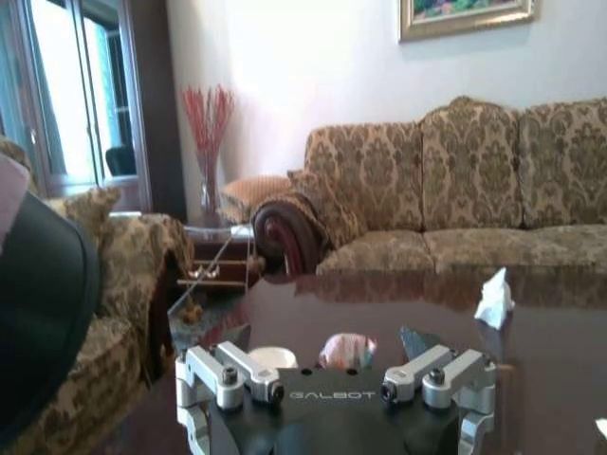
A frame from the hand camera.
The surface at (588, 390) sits 17 inches from the camera.
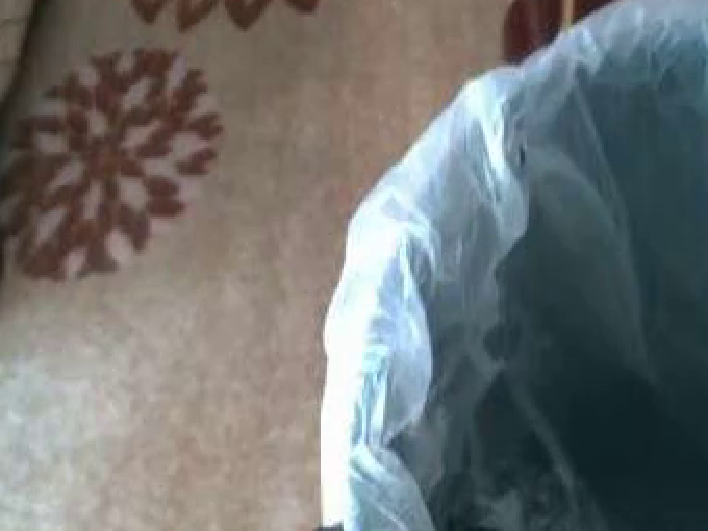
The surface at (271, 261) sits 22 inches from the camera.
